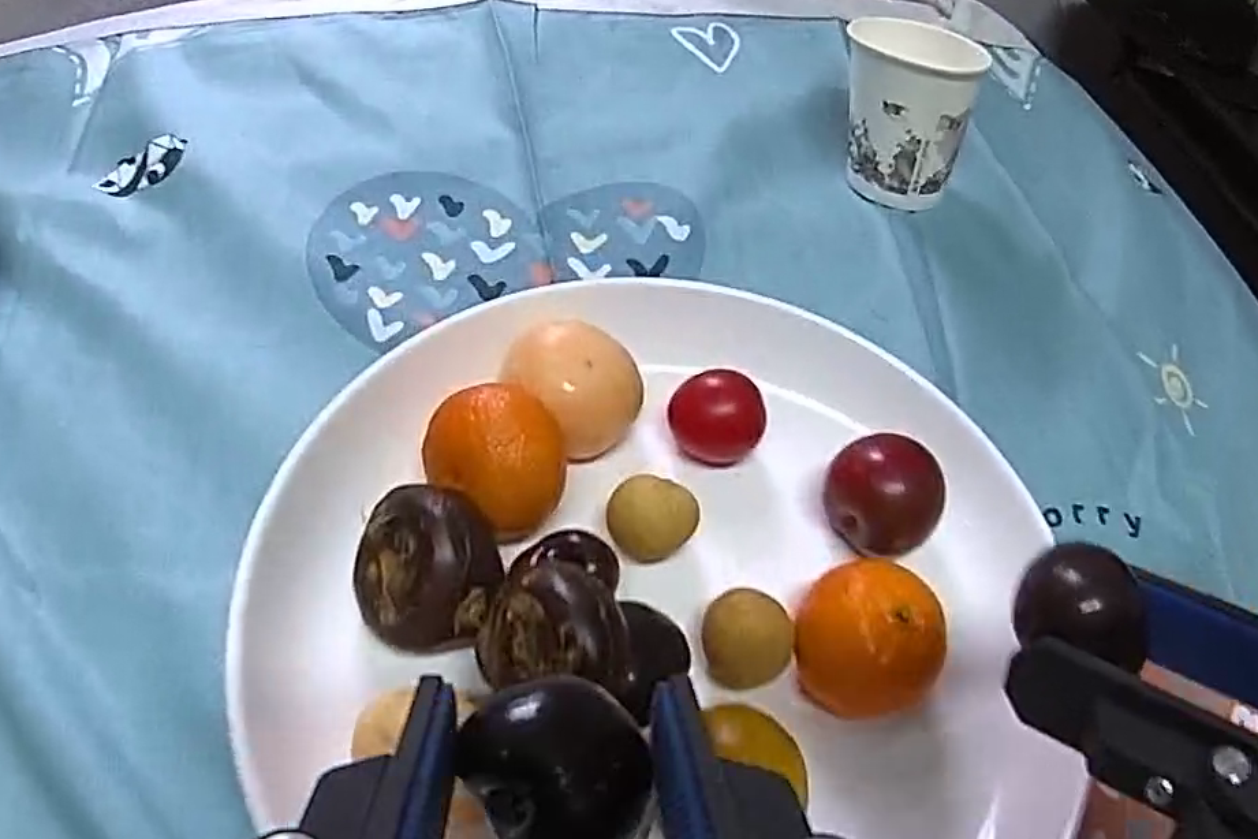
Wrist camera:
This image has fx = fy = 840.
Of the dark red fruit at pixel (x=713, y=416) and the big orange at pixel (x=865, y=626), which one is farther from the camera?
The dark red fruit is deeper.
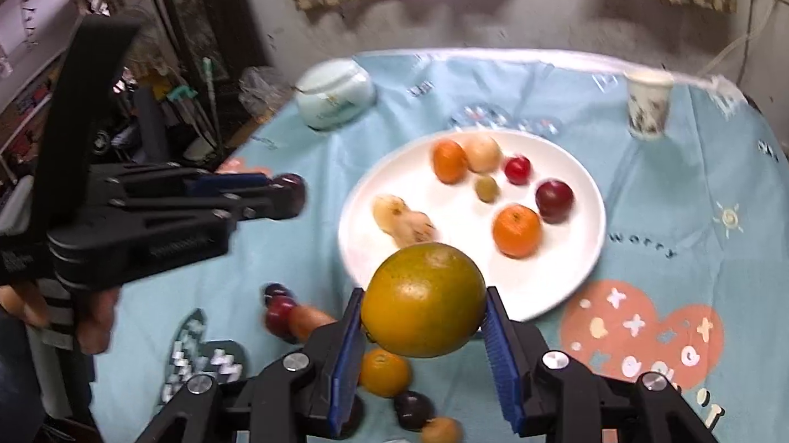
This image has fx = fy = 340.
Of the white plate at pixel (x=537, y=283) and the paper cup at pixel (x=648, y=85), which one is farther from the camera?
The paper cup is deeper.
